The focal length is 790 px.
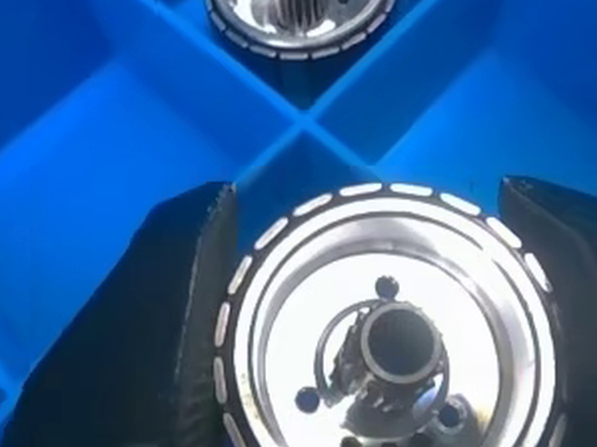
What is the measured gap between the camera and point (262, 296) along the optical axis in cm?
9.2

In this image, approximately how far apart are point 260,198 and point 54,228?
1.92 inches

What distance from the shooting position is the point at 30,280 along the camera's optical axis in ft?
0.45

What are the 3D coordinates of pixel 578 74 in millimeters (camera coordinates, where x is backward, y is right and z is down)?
(-136, 49, -26)

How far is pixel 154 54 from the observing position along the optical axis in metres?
0.13

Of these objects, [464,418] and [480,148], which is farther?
[480,148]

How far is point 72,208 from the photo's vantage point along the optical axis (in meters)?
0.14

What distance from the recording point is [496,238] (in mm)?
93

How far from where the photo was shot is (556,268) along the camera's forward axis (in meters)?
0.09

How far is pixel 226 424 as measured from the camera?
8.9cm

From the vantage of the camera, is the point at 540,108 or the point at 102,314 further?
the point at 540,108

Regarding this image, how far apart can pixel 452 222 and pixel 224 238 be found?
0.03 meters

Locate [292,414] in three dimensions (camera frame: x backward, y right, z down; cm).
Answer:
(-9.0, -0.1, 2.1)

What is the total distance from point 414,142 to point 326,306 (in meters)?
0.06

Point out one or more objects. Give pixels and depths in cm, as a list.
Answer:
- metal roller (388, 384): 8.7 cm

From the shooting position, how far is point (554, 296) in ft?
0.30

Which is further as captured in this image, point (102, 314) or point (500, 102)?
point (500, 102)
